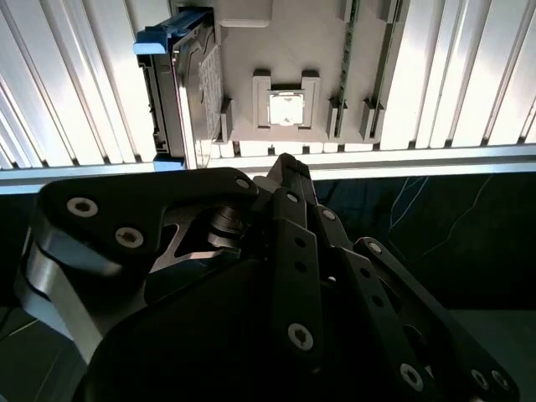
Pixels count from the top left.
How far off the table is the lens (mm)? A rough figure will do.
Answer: around 343 mm
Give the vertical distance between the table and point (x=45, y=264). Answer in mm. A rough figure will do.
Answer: around 293 mm
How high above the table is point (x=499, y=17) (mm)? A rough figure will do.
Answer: around 0 mm
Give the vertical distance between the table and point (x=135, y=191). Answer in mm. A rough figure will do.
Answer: around 272 mm
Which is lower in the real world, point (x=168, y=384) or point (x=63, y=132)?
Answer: point (x=63, y=132)
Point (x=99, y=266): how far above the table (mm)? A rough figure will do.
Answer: around 296 mm
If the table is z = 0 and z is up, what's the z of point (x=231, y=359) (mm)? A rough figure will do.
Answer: around 310 mm
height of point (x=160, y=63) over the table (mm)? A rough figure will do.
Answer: around 155 mm
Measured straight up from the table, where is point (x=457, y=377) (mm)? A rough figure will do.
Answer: around 302 mm
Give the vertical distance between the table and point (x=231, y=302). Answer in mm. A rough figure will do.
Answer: around 296 mm
